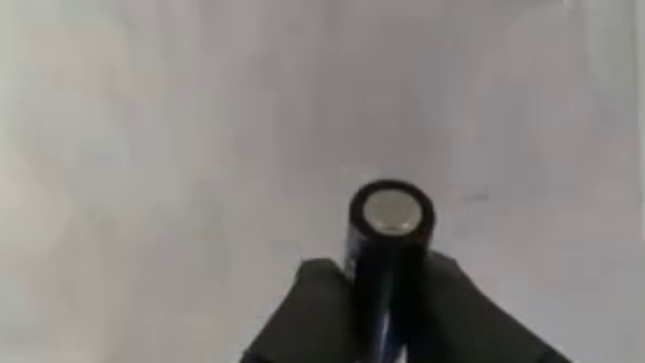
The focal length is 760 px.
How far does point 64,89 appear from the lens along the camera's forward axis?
0.392ft

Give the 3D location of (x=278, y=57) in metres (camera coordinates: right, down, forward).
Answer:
(-0.006, -0.018, 0.109)

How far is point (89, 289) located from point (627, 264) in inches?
3.94

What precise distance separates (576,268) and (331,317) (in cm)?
6.5

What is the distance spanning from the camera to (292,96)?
0.113m

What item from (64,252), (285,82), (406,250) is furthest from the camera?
(64,252)

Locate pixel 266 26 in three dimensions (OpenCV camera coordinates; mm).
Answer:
(-8, -21, 106)

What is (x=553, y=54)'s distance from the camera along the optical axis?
0.354 feet

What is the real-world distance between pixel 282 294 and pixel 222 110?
44mm

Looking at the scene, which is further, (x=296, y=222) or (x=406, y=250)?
(x=296, y=222)

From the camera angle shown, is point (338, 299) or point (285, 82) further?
point (285, 82)

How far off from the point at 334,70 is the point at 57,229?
2.50 inches

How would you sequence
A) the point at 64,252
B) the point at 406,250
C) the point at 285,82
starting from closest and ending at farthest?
the point at 406,250, the point at 285,82, the point at 64,252

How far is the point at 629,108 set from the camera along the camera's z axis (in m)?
0.112

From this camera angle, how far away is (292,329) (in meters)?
0.081

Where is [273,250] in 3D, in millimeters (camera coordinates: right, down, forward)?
(-9, 12, 136)

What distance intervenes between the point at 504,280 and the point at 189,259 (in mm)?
57

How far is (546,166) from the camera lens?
120 mm

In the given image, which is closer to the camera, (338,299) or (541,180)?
(338,299)

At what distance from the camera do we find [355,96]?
0.374ft

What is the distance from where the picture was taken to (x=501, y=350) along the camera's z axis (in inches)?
3.01

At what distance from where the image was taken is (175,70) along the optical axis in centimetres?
11.1
